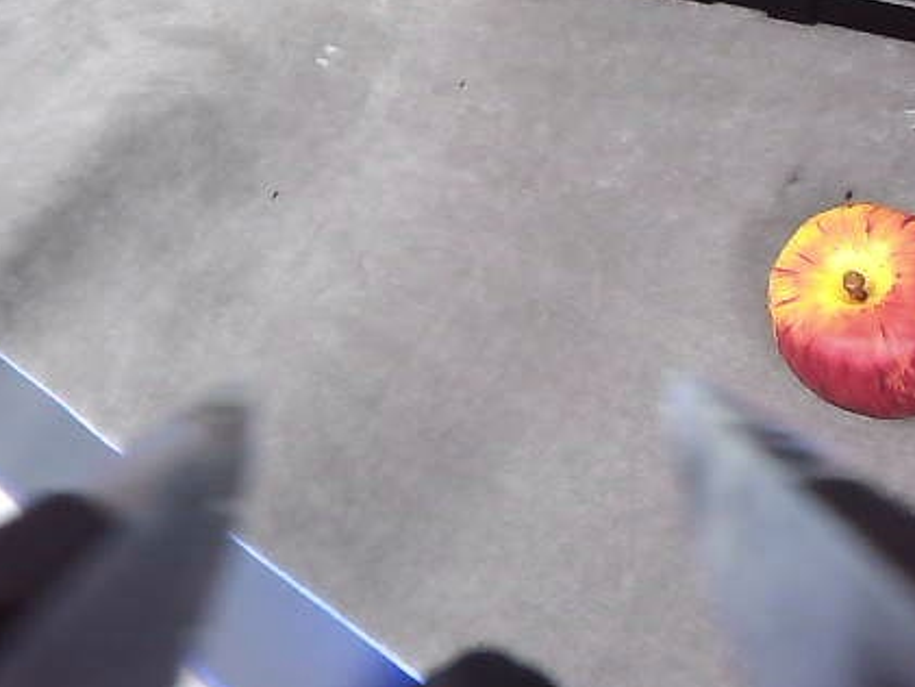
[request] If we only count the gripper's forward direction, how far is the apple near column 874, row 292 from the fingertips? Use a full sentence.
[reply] The axial distance from the jaws to the apple near column 874, row 292 is 18.3 centimeters.
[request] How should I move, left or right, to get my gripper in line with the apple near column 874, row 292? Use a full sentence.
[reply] Aligning the TCP with the apple near column 874, row 292 requires a shift to the right.
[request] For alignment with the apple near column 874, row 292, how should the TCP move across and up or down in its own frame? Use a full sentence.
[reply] To line the gripper up with the apple near column 874, row 292 in its own frame, it should move 13.7 centimeters right and 7.2 centimeters down.
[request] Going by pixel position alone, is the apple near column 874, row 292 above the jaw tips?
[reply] Yes.
